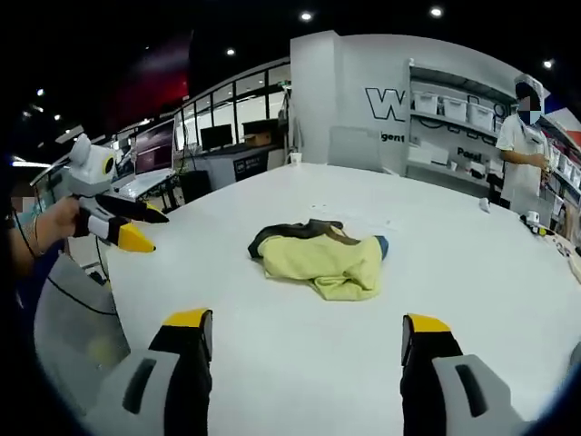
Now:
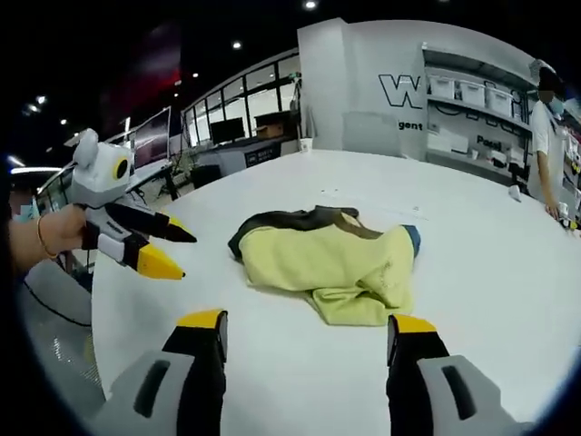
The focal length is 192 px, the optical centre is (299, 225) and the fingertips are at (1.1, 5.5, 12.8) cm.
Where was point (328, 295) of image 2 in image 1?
[325, 281]
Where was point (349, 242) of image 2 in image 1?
[336, 246]
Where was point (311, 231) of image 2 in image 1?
[309, 239]
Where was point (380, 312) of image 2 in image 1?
[359, 292]
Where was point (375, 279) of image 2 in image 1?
[354, 270]
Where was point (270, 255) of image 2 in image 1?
[282, 256]
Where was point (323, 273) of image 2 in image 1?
[320, 267]
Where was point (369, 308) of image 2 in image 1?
[351, 289]
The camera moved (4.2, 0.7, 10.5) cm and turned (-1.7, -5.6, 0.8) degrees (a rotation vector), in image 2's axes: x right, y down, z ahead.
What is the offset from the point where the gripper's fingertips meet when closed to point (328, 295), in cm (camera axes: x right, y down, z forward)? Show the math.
In image 1: (325, 281)
Lens distortion: small
With the camera's turn undone = (325, 281) rotated by (1.7, 5.6, -0.8) degrees = (345, 275)
Parallax in y = 275 - 295 = -20 px
Pixels from centre = 275 - 225 = 50 px
Depth = (focal length * move down - pixels from centre * move ahead) / parallax = (192 * 0.7 - 50 * 10.5) / (-20) = (134.4 - 525) / (-20) = -390.6 / (-20) = 19.5 cm
Right of the camera ≈ 3.2 cm
Down from the camera ≈ 7.6 cm
From the fingertips = (right, down, depth) - fingertips = (3.2, 7.6, 19.5) - (1.1, 5.5, 12.8) = (2.1, 2.1, 6.7) cm
Is that point where the fingertips would close? no
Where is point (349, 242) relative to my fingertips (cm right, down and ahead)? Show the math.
In image 1: (336, 246)
Lens distortion: small
With the camera's turn undone = (336, 246) rotated by (1.7, 5.6, -0.8) degrees = (356, 240)
Parallax in x = 356 - 349 = 7 px, too small to triangulate
Estimated depth ≈ 24.6 cm
Right of the camera = (x - centre x) * depth / focal length = (349 - 299) * 24.6 / 192 = 6.4 cm
Down from the camera = (y - centre y) * depth / focal length = (242 - 225) * 24.6 / 192 = 2.2 cm
From the fingertips = (right, down, depth) - fingertips = (6.4, 2.2, 24.6) - (1.1, 5.5, 12.8) = (5.3, -3.3, 11.8) cm
Is that point where the fingertips would close? no
